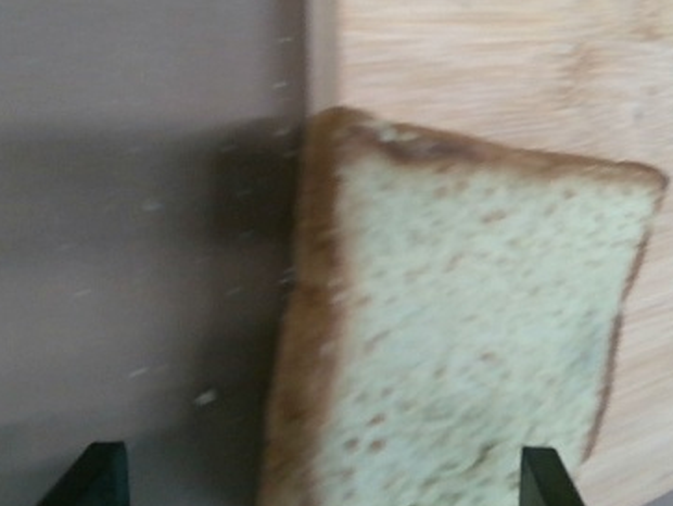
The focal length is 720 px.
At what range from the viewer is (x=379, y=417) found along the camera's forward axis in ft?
0.61

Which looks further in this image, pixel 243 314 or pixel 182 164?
pixel 243 314

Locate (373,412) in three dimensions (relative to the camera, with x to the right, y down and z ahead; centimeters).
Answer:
(1.0, 4.0, 18.3)

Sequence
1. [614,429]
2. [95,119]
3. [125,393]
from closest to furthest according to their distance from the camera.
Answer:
[95,119] < [125,393] < [614,429]

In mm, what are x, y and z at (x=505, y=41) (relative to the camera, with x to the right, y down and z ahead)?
(46, -58, 191)

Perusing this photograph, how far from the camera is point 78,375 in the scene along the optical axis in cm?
17.7

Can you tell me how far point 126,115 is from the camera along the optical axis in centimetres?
16.4

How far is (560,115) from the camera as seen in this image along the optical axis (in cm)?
20.9

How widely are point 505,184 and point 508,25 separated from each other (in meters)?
0.04

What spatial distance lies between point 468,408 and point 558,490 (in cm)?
7.0

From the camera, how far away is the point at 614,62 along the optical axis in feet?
0.70

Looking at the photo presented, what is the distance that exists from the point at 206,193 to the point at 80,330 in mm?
44

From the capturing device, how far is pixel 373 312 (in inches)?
6.87

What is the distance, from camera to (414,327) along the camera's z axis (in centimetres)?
18.2

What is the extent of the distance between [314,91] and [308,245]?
4.0 centimetres

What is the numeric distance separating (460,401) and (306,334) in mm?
51

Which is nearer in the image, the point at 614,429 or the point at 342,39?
the point at 342,39

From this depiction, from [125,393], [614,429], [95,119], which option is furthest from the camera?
[614,429]

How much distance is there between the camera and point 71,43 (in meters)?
0.15

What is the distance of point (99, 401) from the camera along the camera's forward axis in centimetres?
18.1

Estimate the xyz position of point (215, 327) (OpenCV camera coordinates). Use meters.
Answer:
(-0.031, 0.019, 0.192)

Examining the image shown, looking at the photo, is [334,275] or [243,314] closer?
[334,275]

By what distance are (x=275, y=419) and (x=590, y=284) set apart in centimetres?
9.9
